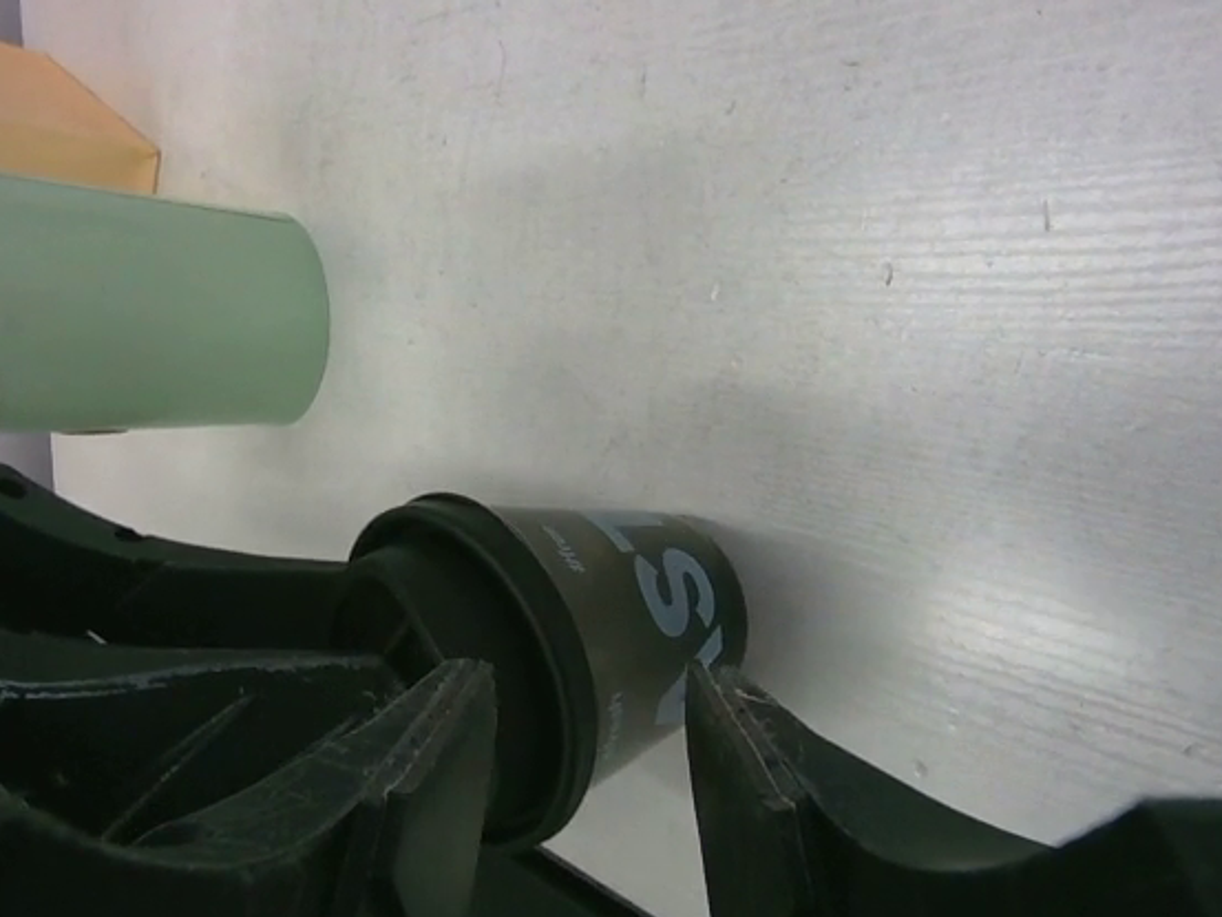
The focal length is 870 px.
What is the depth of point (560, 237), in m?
0.30
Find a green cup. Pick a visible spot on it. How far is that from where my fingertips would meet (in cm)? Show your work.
Where the fingertips would meet: pixel (575, 637), depth ~ 14.9 cm
Green cup: pixel (82, 308), depth ~ 33.3 cm
Ahead = object depth - fingertip depth = 33.3 - 14.9 = 18.4 cm
Right of the fingertips ~ -19.4 cm
Down from the fingertips ~ -10.3 cm
Total distance = sqrt(ahead**2 + right**2 + down**2) = sqrt(18.4**2 + (-19.4)**2 + (-10.3)**2) = 28.7 cm
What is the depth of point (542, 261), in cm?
30.9
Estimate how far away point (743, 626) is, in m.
0.26
